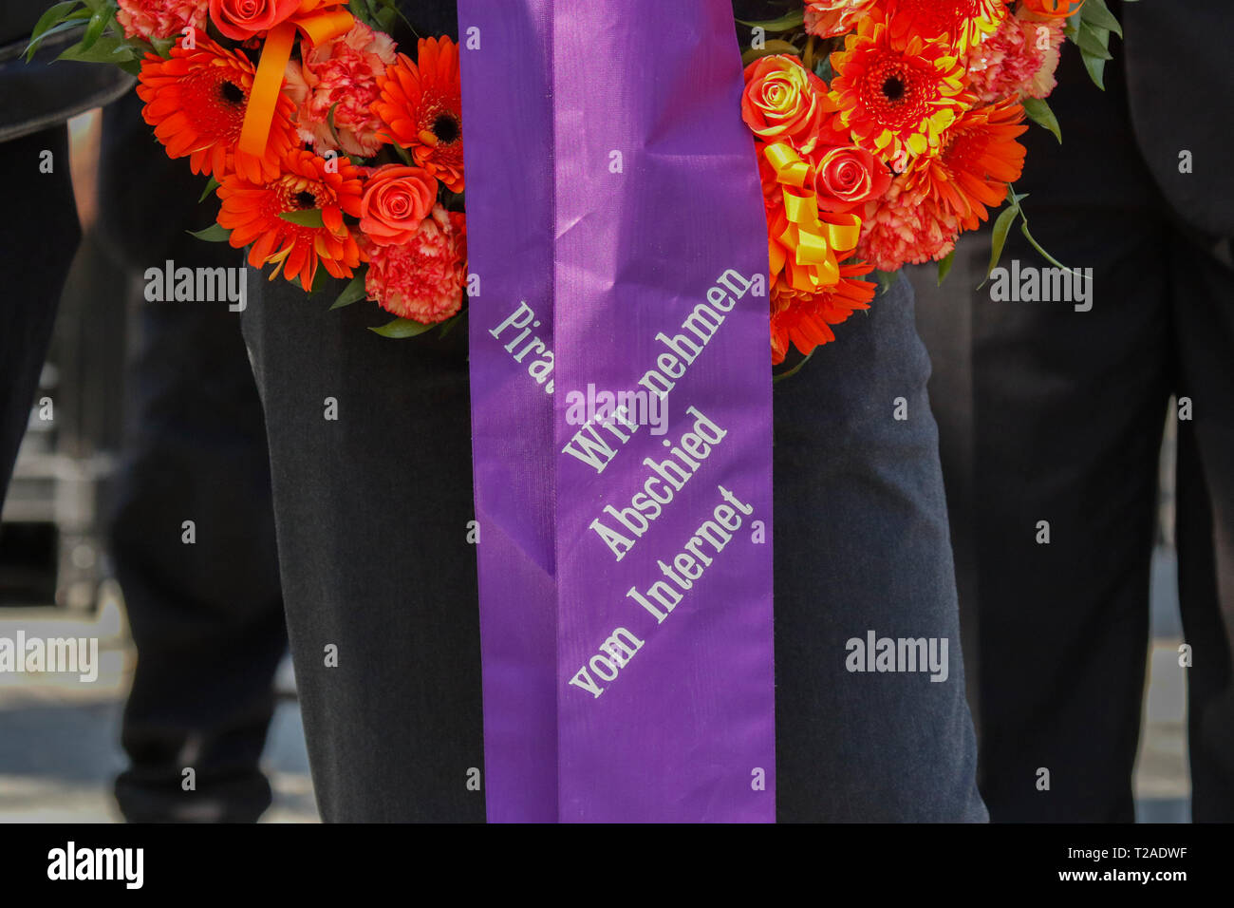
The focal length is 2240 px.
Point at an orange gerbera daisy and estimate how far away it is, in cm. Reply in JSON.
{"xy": [209, 110], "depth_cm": 133.7}
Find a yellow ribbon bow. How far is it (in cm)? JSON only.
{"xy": [806, 226], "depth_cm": 131.8}
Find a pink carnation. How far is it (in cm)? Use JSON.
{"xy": [341, 87], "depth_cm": 131.6}
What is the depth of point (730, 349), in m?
1.323
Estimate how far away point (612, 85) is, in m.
1.301
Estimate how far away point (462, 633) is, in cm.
147.3
